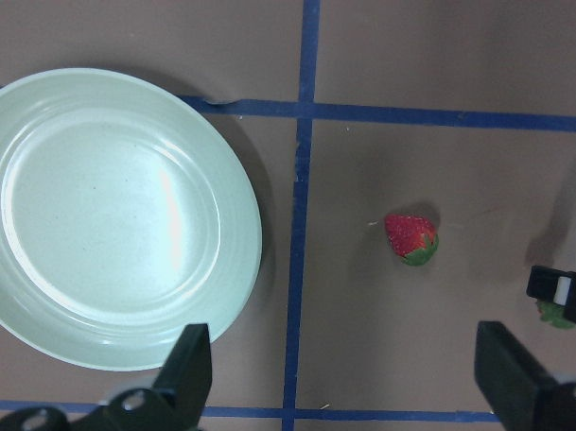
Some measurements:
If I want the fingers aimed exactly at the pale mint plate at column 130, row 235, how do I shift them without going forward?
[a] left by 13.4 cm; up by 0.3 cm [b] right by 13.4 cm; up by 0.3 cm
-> a
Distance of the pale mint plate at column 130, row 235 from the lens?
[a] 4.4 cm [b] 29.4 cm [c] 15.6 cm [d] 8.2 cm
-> b
